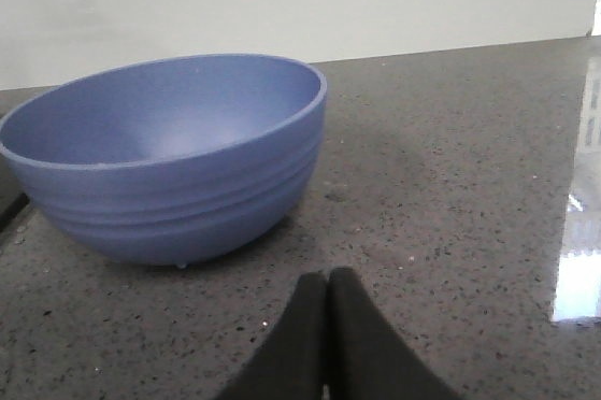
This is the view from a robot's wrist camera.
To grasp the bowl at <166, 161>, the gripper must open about one hundred twenty millimetres.
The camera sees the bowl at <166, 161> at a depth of one hundred eighty-nine millimetres.
